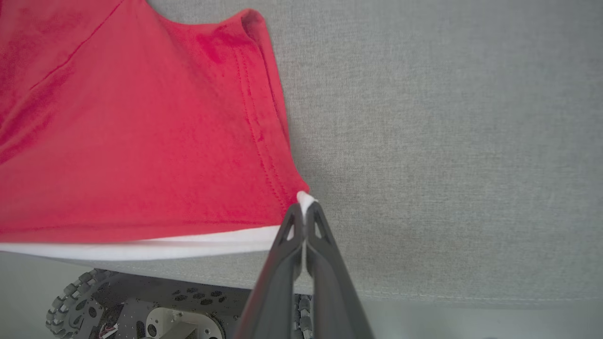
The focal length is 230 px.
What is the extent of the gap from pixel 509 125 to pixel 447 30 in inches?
2.53

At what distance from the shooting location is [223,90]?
16.4cm

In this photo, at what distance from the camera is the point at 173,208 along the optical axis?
17.6 cm

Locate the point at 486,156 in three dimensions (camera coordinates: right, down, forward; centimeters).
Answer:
(10.8, -0.7, 13.2)

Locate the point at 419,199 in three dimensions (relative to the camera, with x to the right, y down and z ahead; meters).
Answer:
(0.073, 0.018, 0.141)

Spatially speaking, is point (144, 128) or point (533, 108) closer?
point (533, 108)

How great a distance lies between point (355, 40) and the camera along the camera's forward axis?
0.142 meters

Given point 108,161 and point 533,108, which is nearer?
point 533,108

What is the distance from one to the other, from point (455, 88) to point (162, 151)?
202mm

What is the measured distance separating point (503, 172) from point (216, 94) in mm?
187

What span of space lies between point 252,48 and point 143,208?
146mm

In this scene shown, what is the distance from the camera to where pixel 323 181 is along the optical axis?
15.2 centimetres

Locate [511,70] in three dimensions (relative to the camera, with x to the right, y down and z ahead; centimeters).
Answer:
(11.9, -5.5, 12.5)

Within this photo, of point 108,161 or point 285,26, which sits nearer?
point 285,26

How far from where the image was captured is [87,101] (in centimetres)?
19.0

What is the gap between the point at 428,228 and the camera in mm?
141

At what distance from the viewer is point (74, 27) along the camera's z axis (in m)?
0.187

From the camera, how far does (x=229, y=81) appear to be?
163 mm

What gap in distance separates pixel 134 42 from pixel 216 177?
0.123 meters

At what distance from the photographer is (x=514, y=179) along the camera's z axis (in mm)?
129

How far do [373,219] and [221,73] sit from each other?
0.143m
